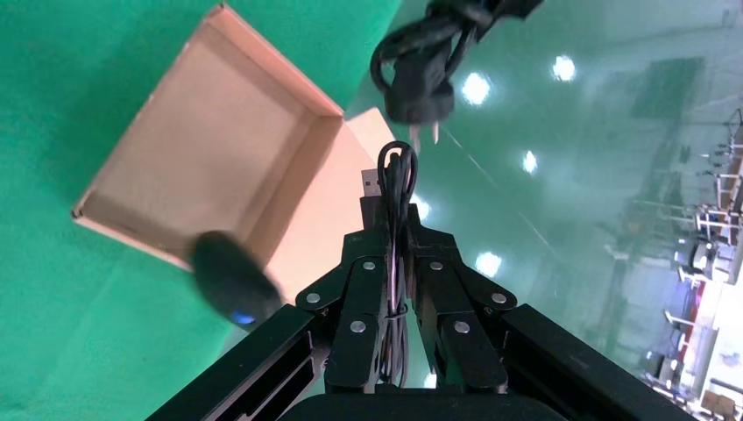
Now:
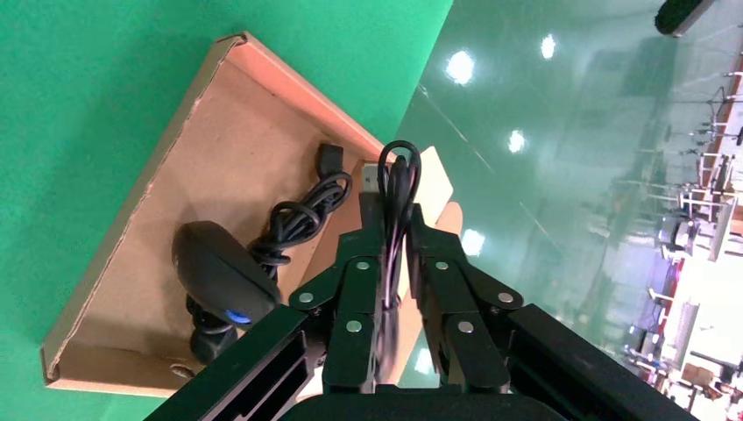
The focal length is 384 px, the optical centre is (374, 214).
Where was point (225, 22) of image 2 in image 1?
out of view
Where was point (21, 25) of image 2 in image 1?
out of view
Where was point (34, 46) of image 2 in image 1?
out of view
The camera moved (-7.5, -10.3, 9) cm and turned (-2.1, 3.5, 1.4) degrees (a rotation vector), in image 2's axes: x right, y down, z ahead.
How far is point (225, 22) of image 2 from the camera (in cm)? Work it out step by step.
Same point in image 1: out of view, so can't triangulate
Depth by eye: about 26.9 cm
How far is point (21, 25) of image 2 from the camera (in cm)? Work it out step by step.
Same point in image 1: out of view, so can't triangulate
Depth by eye: about 20.1 cm
